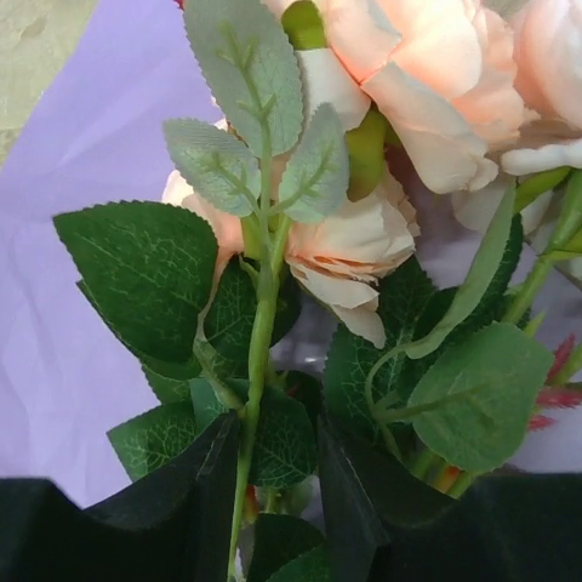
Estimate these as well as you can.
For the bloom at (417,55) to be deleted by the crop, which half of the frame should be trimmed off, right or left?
right

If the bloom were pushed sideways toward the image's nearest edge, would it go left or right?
right

